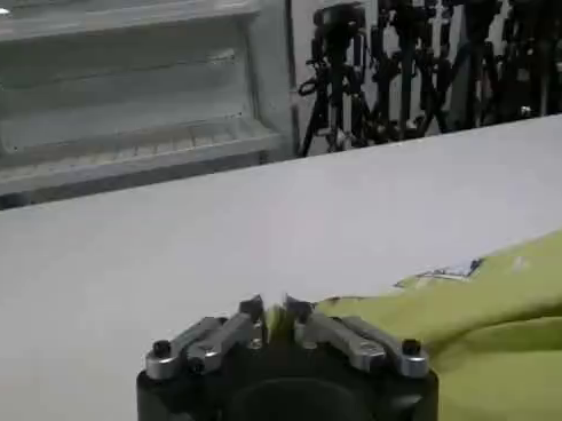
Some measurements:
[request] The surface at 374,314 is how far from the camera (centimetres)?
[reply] 28.2 cm
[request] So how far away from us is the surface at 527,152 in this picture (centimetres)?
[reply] 59.8 cm
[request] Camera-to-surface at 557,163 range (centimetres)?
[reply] 54.8 cm
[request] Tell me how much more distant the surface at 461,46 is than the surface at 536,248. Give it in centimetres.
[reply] 104.4 cm
